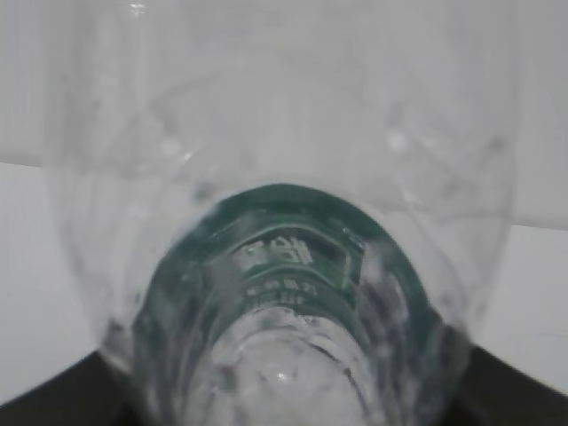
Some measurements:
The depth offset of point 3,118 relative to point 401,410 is 0.399 metres.
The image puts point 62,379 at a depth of 0.072 metres.
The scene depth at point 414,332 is 0.086 metres.
